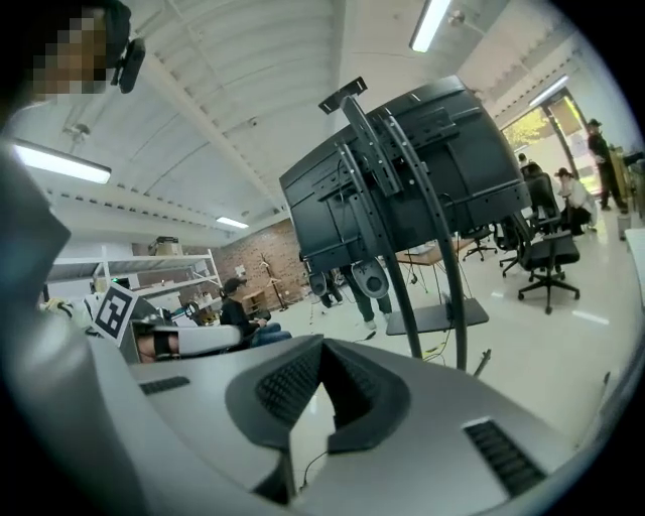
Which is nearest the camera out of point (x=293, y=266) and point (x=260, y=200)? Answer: That would be point (x=260, y=200).
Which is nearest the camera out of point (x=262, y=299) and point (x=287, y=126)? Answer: That would be point (x=287, y=126).
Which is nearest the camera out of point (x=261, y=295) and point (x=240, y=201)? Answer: That would be point (x=240, y=201).
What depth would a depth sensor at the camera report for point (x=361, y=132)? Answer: Looks like 0.53 m.
